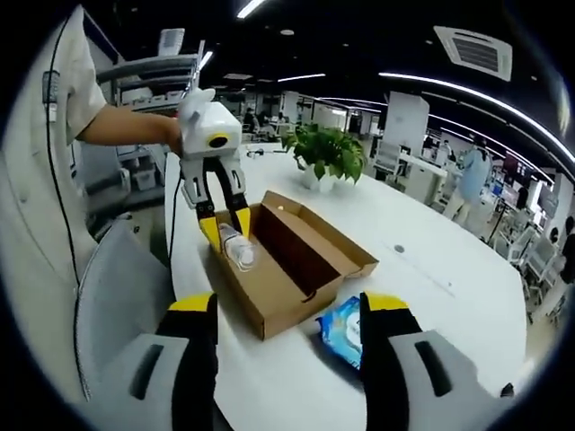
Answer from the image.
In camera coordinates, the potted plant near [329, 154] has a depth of 71 cm.
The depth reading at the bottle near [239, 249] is 20 cm.
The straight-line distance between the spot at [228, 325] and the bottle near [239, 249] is 19 cm.
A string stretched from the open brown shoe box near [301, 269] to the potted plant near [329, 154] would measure 50 cm.
